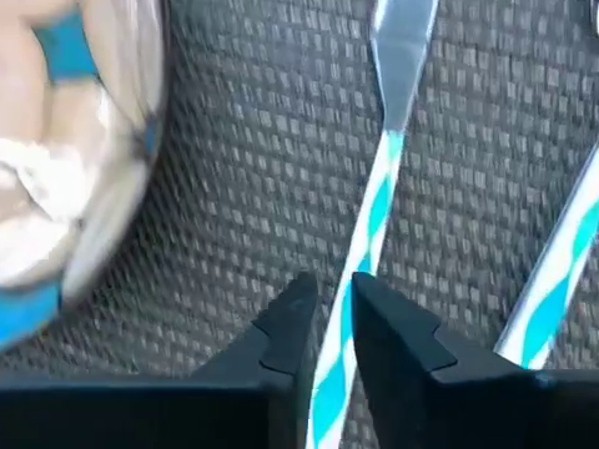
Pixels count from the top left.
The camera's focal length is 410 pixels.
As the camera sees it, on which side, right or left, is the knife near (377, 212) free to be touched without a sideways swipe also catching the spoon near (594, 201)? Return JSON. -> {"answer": "left"}
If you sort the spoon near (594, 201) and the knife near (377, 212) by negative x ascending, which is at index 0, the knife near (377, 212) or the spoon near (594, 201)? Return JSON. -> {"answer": "the spoon"}
